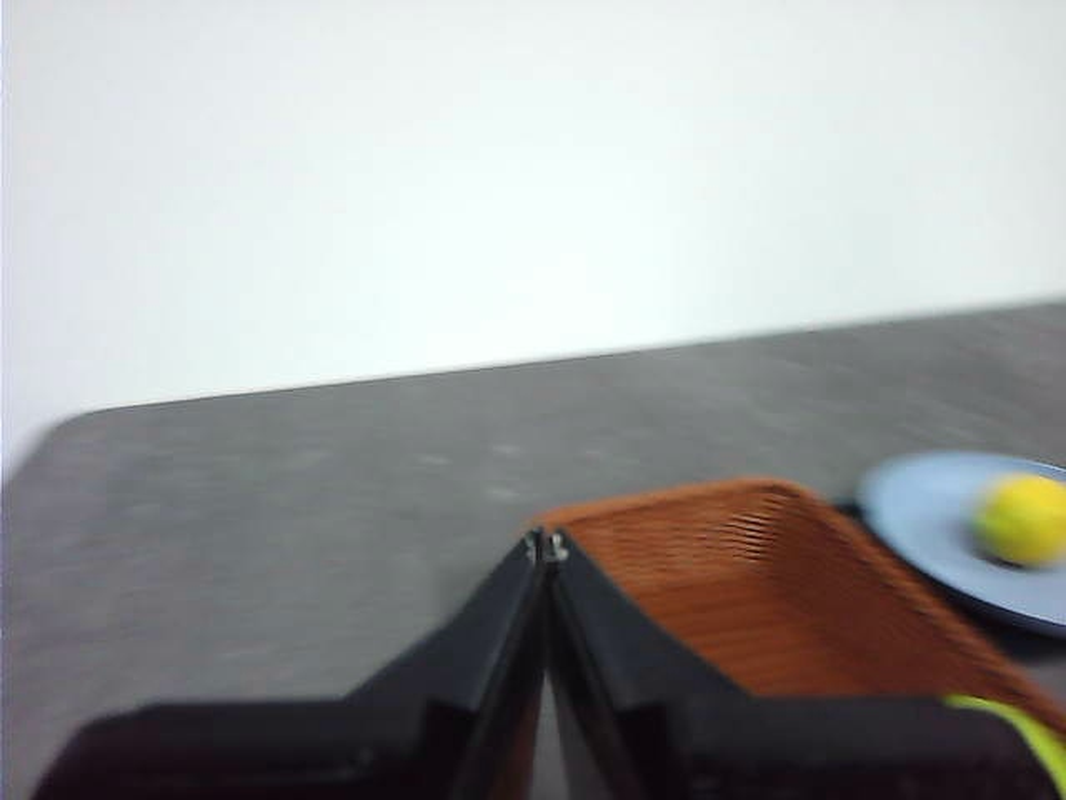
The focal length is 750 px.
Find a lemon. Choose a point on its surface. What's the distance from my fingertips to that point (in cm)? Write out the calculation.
Where the fingertips would meet: pixel (551, 582), depth ≈ 12.3 cm
Lemon: pixel (1020, 524), depth ≈ 48.2 cm
Forward = object depth - fingertip depth = 48.2 - 12.3 = 35.9 cm
Right of the fingertips ≈ 30.0 cm
Down from the fingertips ≈ 4.8 cm
Straight-line distance = sqrt(forward^2 + right^2 + down^2) = sqrt(35.9^2 + 30.0^2 + 4.8^2) = 47.0 cm
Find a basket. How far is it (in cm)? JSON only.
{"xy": [750, 567], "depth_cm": 49.8}
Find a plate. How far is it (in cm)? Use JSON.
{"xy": [920, 499], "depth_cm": 56.4}
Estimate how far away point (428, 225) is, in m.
0.753
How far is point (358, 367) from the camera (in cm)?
80.1
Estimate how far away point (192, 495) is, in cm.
61.5
